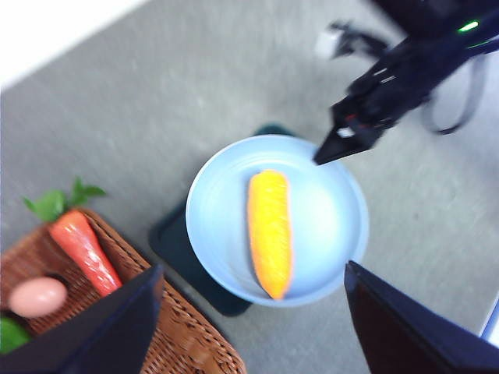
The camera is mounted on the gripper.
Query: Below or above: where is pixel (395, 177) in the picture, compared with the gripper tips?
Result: Above
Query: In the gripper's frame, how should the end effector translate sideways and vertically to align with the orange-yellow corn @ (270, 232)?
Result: Right by 1.6 centimeters / down by 11.4 centimeters
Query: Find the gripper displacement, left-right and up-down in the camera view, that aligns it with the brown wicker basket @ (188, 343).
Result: Left by 7.3 centimeters / down by 21.9 centimeters
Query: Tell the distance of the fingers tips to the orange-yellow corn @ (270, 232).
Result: About 27.2 centimeters
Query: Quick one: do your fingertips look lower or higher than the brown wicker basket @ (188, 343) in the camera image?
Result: Higher
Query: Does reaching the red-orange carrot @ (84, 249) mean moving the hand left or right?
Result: Left
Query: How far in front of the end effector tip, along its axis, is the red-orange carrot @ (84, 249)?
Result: About 24.6 centimeters
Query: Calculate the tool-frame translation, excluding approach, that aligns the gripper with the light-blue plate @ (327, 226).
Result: Right by 9.1 centimeters / down by 13.3 centimeters
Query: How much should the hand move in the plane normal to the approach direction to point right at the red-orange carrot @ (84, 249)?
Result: Left by 19.4 centimeters / down by 13.5 centimeters
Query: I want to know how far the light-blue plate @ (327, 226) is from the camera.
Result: About 45.1 centimeters
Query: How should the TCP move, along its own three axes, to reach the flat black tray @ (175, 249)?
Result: Left by 10.5 centimeters / down by 16.8 centimeters / forward by 30.1 centimeters
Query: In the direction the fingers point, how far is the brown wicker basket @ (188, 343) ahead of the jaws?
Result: About 19.3 centimeters
